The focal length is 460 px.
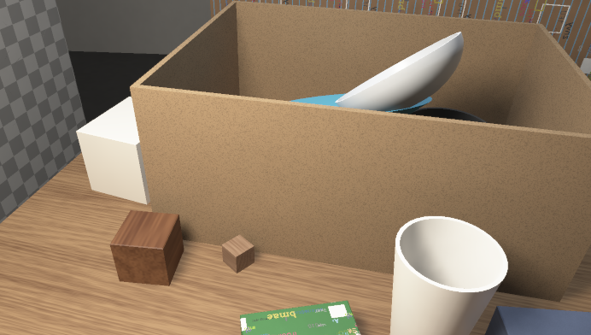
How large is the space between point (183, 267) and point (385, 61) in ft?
1.271

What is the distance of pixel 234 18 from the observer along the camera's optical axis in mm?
637

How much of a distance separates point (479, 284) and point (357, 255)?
12.4 centimetres

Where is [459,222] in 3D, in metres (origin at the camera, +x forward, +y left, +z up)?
(0.359, -0.126, -0.042)

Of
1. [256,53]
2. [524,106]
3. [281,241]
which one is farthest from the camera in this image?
[256,53]

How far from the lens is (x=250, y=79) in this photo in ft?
2.275

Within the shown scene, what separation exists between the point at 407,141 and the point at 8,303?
0.377 meters

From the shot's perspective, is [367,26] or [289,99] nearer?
[367,26]

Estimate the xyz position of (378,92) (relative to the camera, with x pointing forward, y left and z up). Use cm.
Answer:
(40.0, -7.1, 6.4)

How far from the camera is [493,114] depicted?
0.654 m

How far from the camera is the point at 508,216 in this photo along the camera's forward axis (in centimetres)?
39.4

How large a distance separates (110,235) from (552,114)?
1.593ft

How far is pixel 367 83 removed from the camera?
0.510 meters

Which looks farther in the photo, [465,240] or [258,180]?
[258,180]

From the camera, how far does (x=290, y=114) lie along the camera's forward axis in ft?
1.247

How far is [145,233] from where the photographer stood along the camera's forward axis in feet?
1.374

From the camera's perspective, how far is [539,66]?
55.7cm

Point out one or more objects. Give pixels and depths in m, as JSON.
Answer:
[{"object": "bowl", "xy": [408, 79], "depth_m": 0.390}, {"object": "block", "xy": [148, 248], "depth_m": 0.405}, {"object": "cup", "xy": [432, 305], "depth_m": 0.317}]
